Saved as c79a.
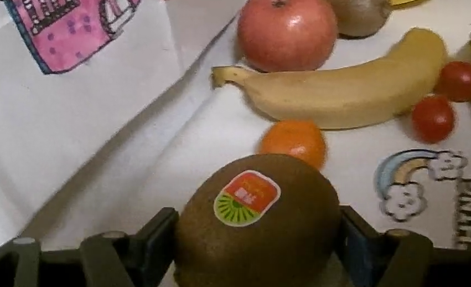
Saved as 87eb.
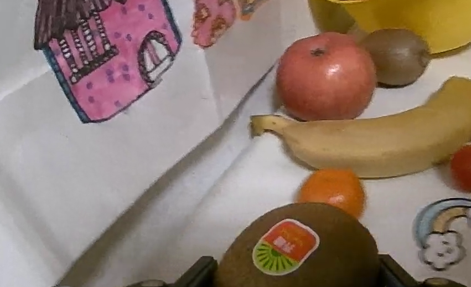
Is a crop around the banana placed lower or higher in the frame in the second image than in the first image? lower
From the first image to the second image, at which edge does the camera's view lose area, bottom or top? bottom
